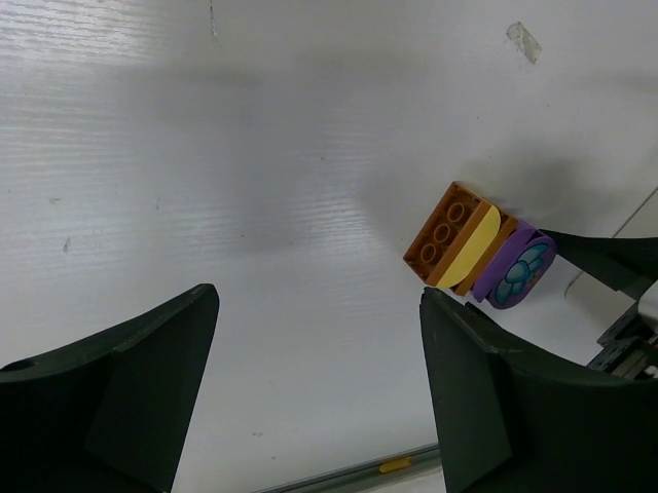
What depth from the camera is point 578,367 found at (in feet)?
0.249

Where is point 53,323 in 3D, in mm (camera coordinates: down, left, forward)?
(41, 155, 225)

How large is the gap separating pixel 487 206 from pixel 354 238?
85 mm

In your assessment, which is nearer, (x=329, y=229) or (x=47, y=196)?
(x=47, y=196)

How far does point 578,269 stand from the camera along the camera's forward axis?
0.358 metres

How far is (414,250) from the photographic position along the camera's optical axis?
28.0 centimetres

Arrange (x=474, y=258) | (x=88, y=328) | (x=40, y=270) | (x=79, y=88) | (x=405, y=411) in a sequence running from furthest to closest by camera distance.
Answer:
(x=405, y=411) → (x=474, y=258) → (x=88, y=328) → (x=40, y=270) → (x=79, y=88)

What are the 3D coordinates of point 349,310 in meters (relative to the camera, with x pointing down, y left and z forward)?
(0.044, -0.014, 0.293)

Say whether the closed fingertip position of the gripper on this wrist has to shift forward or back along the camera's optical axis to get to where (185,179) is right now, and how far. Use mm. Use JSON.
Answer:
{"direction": "forward", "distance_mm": 60}

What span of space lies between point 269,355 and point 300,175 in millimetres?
136

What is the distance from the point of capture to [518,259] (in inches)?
10.88

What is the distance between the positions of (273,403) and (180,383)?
218 millimetres

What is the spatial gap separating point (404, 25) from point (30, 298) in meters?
0.244

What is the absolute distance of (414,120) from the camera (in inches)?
9.25

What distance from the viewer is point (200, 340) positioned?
5.19 inches

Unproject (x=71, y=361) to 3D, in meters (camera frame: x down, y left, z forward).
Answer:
(0.022, 0.050, 0.078)

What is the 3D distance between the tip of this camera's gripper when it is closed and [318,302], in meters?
0.132

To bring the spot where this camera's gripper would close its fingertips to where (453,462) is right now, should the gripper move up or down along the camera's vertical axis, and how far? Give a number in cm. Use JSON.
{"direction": "down", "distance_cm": 3.8}

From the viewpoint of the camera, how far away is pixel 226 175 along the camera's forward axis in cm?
21.5

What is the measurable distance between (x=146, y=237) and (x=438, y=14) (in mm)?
195

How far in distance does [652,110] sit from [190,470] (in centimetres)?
45.0

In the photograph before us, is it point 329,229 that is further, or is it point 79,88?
point 329,229

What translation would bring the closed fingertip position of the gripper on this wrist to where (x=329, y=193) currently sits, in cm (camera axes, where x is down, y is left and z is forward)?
(-5.0, -0.6, 9.1)

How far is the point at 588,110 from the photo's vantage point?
0.273 metres

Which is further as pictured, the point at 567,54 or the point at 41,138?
the point at 567,54

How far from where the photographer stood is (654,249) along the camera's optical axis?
0.731 feet

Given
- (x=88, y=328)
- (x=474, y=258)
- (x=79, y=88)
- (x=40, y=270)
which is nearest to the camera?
(x=79, y=88)
